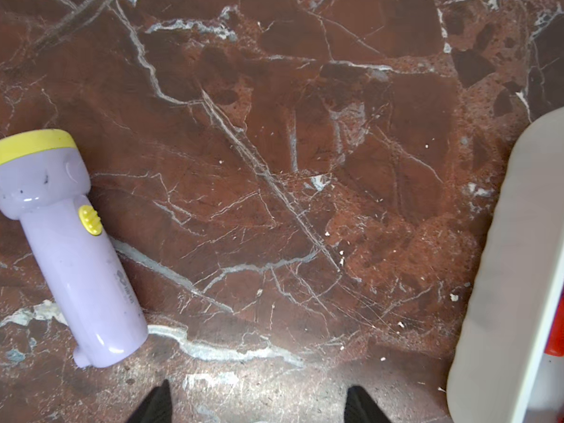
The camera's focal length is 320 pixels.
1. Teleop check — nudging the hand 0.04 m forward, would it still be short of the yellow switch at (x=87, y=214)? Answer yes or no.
Yes
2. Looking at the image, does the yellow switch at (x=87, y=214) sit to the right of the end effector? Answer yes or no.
No
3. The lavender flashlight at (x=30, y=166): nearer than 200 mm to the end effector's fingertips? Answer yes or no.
Yes
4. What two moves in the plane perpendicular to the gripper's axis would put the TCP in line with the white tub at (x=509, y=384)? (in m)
0.133 m to the right, 0.058 m down
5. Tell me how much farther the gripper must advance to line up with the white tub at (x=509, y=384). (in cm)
5.0 cm
